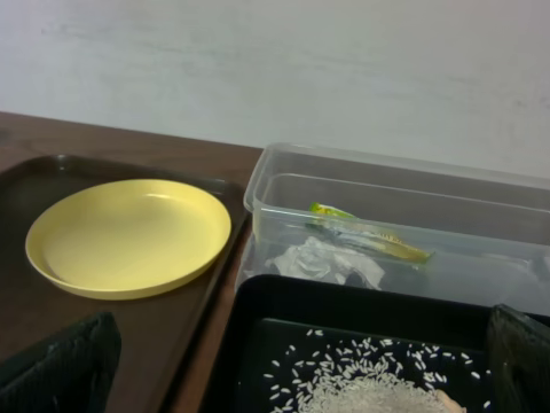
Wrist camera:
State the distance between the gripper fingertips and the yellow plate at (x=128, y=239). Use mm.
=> Approx. 327 mm.
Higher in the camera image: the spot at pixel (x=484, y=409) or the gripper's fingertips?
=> The gripper's fingertips.
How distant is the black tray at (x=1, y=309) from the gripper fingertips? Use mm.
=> Approx. 306 mm.
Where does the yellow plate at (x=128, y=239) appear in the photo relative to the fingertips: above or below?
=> Above.
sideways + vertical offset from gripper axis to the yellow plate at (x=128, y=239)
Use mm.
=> 170 mm to the left and 116 mm down.
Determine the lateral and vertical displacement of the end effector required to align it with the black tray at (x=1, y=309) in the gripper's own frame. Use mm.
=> 232 mm to the left and 124 mm down.
